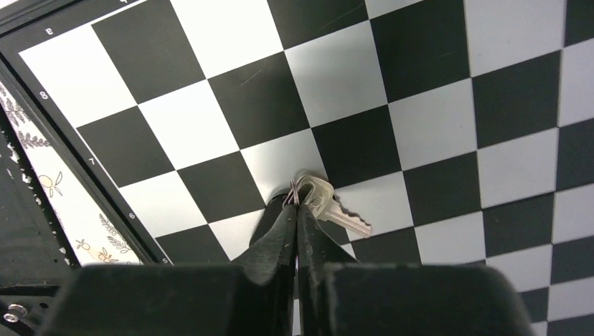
The silver key at pixel 336,208 appears at a camera distance of 16.1 centimetres.
The spot at 341,74 appears at a camera distance of 13.1 centimetres.
The spot at 348,45 appears at a camera distance of 12.6 centimetres.
The spot at 371,158 appears at a camera distance of 14.9 centimetres.
The spot at 312,42 appears at a camera distance of 12.6 centimetres.
